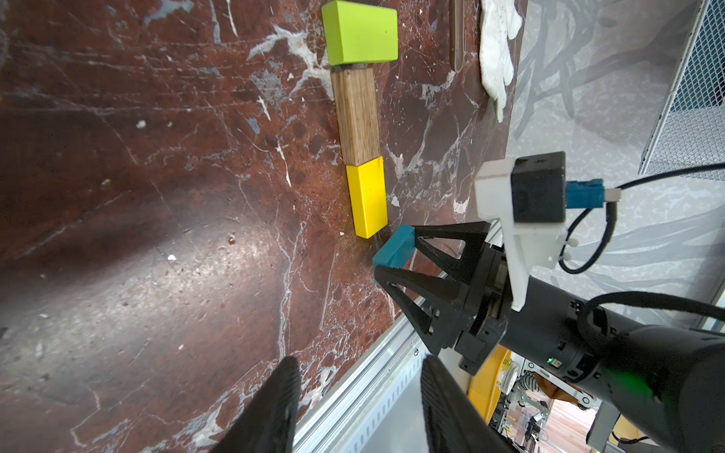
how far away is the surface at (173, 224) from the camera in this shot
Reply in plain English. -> The depth is 12.5 cm.
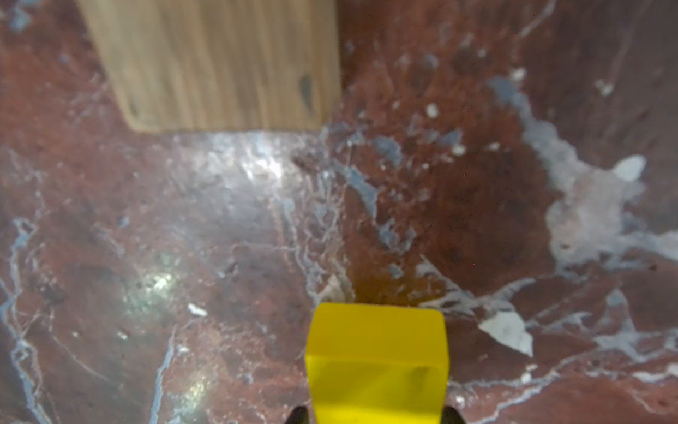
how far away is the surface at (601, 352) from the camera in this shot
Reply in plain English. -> The depth is 8.5 cm.
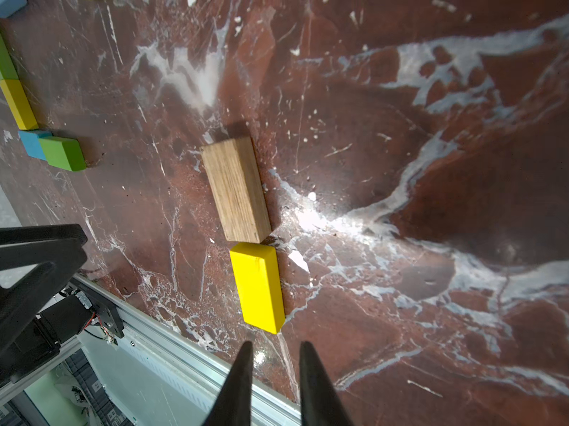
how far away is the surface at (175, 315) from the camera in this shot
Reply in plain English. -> The depth is 28.1 cm.
